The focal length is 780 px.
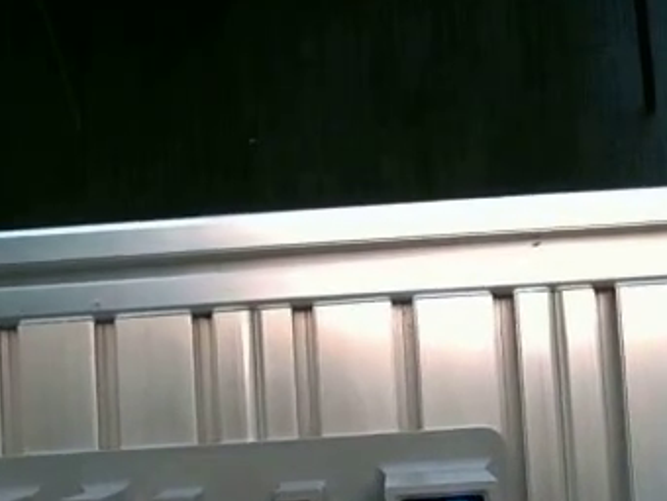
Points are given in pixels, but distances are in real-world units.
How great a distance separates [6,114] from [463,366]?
3.357 ft

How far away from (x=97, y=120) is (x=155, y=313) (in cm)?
89.6

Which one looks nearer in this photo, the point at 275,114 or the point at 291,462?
the point at 291,462

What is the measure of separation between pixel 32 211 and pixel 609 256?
38.80 inches

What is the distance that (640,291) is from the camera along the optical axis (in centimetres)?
29.6

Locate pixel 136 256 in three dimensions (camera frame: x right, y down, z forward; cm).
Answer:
(-7.5, 0.3, 30.4)

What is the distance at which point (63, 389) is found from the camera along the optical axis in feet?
0.99

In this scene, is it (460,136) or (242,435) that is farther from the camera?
(460,136)

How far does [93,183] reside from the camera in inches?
44.27

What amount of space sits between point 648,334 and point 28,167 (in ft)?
3.34

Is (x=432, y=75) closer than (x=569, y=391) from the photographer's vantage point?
No

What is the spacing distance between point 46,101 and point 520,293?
1.00m

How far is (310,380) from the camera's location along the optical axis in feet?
0.98

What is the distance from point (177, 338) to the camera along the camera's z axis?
0.30 metres

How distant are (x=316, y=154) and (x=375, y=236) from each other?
0.81 meters

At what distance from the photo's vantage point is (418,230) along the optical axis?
0.989 ft

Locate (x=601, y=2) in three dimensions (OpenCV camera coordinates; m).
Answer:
(0.375, -0.344, 1.103)

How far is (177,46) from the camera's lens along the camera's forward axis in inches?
44.89

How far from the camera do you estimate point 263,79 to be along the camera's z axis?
1123 mm

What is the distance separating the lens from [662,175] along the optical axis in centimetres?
106.6

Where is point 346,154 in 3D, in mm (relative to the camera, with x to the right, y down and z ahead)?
(19, -131, 1099)
